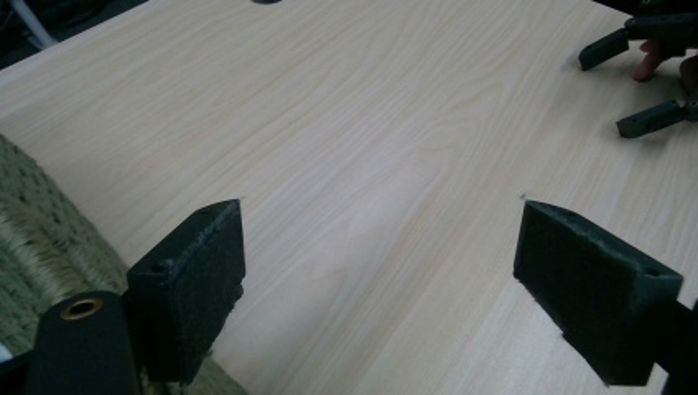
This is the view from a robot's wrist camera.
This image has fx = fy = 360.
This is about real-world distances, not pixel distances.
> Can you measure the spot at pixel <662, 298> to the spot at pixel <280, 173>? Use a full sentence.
A straight line from the spot at pixel <662, 298> to the spot at pixel <280, 173> would be 24.3 centimetres long.
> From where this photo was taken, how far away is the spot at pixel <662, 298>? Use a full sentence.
The spot at pixel <662, 298> lies at roughly 6.2 centimetres from the camera.
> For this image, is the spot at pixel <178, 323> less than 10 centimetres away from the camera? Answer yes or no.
yes
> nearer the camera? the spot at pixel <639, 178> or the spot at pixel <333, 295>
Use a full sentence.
Between the spot at pixel <639, 178> and the spot at pixel <333, 295>, the lens is nearest to the spot at pixel <333, 295>.
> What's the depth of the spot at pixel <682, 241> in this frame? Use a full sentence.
The distance from the camera to the spot at pixel <682, 241> is 26.1 centimetres.
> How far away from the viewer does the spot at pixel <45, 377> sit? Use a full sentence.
In this image, the depth of the spot at pixel <45, 377> is roughly 4.7 centimetres.
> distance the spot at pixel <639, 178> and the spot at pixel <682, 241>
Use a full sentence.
The estimated distance from the spot at pixel <682, 241> to the spot at pixel <639, 178> is 5.6 centimetres.
